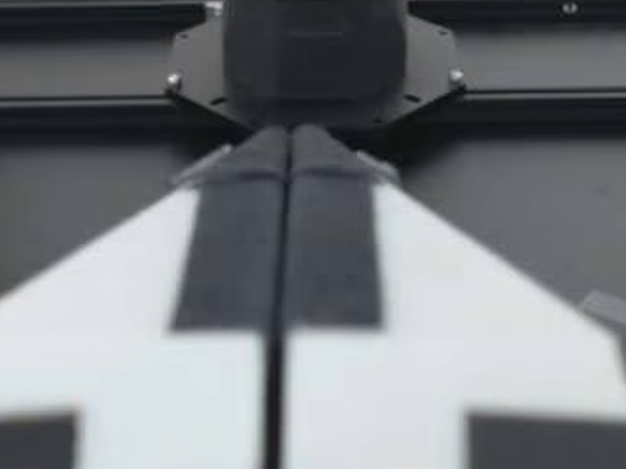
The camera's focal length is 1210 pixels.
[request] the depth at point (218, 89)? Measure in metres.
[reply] 0.778m
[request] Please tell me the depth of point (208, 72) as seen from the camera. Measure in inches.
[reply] 31.5in
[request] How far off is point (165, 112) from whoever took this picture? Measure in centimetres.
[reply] 78.6cm
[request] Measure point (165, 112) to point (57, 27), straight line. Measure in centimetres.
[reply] 19.2cm
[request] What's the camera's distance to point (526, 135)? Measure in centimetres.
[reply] 77.2cm
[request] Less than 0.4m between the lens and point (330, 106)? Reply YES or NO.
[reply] NO
